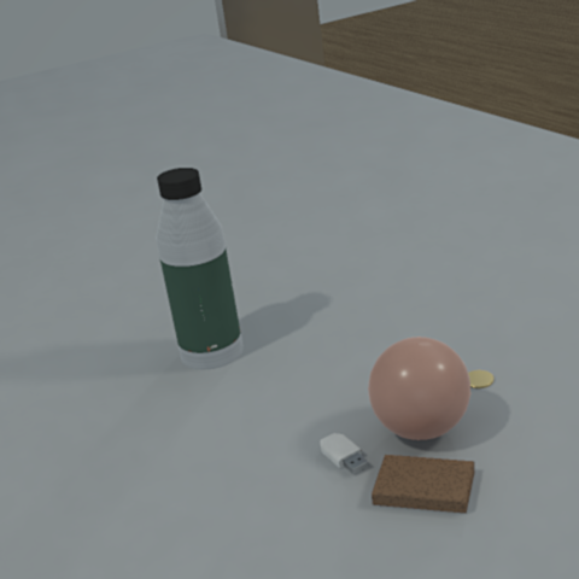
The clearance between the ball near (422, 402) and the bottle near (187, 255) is 6 inches.
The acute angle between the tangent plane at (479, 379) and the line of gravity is 90 degrees.
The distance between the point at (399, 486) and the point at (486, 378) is 5 inches.
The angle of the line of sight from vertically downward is 63 degrees.
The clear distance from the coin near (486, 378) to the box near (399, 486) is 4 inches.
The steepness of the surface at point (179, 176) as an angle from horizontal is 2 degrees.
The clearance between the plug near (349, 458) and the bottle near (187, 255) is 5 inches.
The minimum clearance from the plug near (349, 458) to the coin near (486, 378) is 4 inches.
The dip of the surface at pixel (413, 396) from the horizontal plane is 64 degrees.
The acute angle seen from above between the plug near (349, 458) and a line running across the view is 60 degrees.
